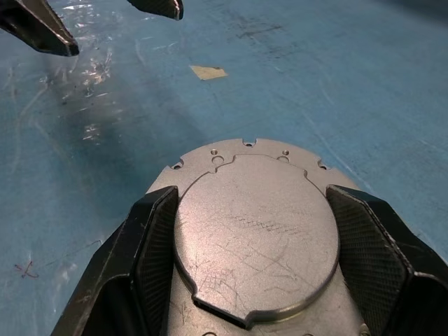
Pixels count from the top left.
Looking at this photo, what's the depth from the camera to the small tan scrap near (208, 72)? about 9.5 inches
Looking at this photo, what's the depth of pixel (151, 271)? about 2.7 inches
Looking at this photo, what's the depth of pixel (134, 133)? about 7.3 inches
